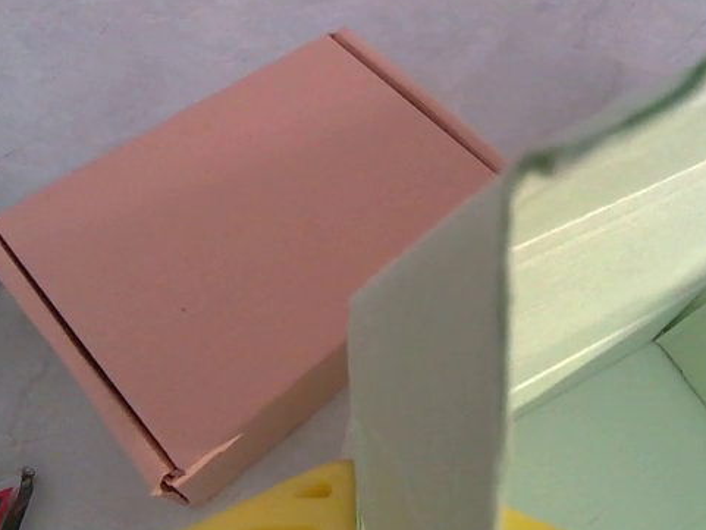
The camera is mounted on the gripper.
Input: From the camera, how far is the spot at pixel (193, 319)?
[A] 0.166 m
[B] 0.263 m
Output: [A] 0.166 m
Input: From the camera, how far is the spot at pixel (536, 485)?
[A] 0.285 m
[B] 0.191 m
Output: [B] 0.191 m
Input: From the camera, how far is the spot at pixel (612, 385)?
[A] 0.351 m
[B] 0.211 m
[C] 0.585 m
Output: [B] 0.211 m
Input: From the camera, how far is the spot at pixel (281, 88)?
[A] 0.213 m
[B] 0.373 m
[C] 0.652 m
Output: [A] 0.213 m
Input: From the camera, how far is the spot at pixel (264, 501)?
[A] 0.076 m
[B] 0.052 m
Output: [A] 0.076 m
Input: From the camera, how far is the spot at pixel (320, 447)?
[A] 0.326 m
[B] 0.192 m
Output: [B] 0.192 m
